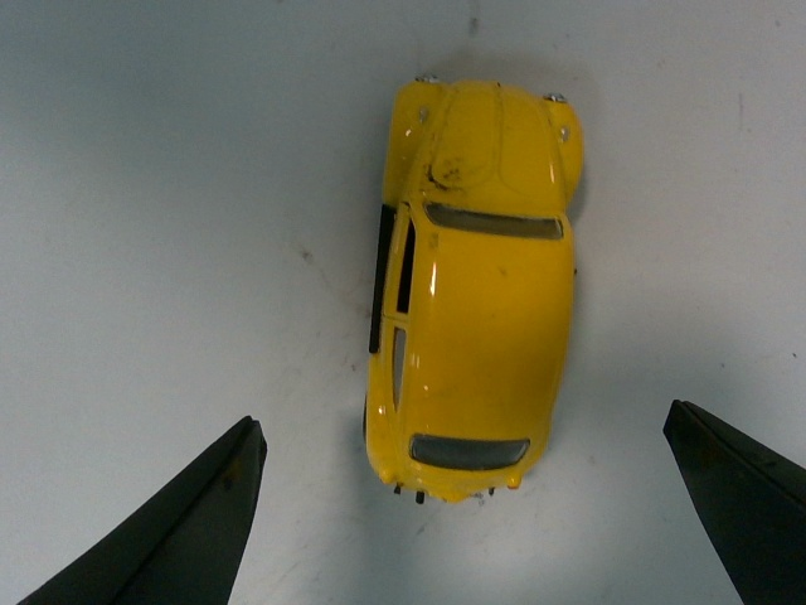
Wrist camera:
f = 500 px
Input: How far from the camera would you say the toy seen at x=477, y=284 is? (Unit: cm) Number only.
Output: 9.8
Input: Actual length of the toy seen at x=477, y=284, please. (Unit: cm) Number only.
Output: 9.4
